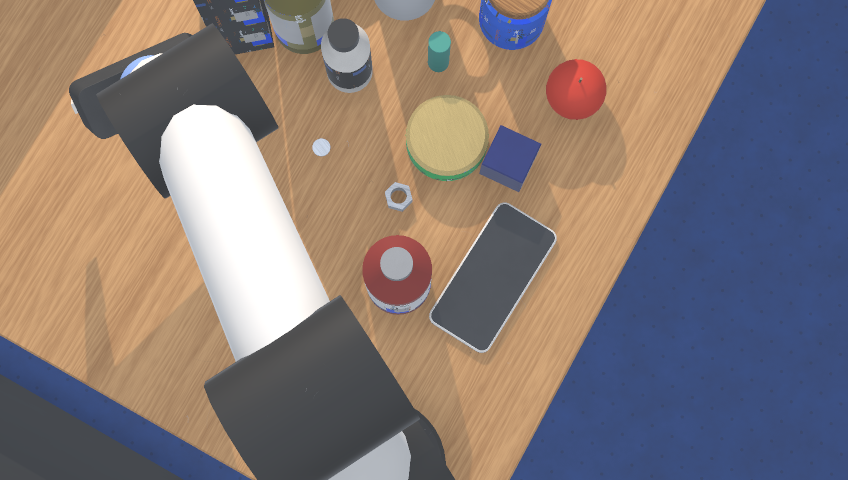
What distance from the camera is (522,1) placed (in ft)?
3.926

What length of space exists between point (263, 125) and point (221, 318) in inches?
7.53

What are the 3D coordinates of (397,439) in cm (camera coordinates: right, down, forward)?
(-2.1, 15.6, 95.9)

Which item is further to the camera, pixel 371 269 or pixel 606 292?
pixel 606 292

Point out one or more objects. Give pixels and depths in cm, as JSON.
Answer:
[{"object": "bottle", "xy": [347, 56], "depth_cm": 119.3}, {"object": "can", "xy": [447, 137], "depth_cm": 124.7}]

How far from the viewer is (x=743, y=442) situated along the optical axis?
190.4cm

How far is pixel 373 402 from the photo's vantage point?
0.795 m

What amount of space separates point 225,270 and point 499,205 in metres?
0.455

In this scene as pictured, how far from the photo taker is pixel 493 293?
1.248m

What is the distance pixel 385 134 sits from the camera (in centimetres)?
128.3

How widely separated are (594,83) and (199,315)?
466mm

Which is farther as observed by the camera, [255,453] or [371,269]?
[371,269]

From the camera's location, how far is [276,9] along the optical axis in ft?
3.848

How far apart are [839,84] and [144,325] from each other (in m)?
1.268

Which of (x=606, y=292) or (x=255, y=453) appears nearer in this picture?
(x=255, y=453)

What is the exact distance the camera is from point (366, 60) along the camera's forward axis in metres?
1.218

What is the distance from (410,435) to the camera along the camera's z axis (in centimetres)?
103.4

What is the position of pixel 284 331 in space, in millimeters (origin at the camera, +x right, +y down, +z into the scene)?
(-94, 62, 826)
